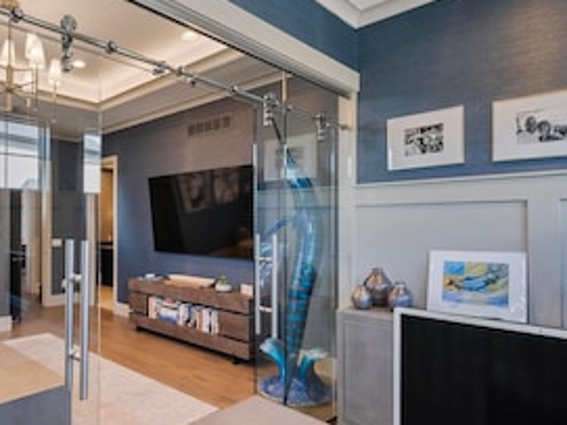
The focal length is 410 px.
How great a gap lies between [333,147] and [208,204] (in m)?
1.80

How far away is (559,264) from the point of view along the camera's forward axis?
2603 millimetres

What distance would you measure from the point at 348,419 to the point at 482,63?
2.33m

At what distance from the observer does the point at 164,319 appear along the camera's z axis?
457cm

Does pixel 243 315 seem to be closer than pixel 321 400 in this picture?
No

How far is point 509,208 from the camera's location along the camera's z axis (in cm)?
276

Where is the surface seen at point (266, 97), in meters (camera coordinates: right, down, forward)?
(-0.20, -0.80, 3.16)

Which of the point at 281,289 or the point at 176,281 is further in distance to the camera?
the point at 176,281

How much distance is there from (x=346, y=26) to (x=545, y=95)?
4.15ft

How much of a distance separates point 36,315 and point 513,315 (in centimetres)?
272

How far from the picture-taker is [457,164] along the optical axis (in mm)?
2915

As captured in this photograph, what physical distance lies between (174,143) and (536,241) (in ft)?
12.6

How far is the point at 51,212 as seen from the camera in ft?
6.97

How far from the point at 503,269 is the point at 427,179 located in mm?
693

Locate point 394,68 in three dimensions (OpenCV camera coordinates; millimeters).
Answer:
(643, -929, 3161)

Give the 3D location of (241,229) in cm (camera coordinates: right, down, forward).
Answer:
(-54, 21, 439)

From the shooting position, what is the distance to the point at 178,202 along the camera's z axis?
4.87 metres

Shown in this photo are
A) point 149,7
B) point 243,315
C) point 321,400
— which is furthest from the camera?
point 243,315

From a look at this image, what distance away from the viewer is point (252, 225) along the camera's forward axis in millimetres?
4278

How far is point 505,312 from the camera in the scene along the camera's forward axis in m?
2.62

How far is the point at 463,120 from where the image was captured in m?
2.92

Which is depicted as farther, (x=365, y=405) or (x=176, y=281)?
(x=176, y=281)

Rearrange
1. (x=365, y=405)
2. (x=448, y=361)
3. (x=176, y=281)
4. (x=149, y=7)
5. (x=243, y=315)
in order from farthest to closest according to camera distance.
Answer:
(x=176, y=281) → (x=243, y=315) → (x=365, y=405) → (x=149, y=7) → (x=448, y=361)
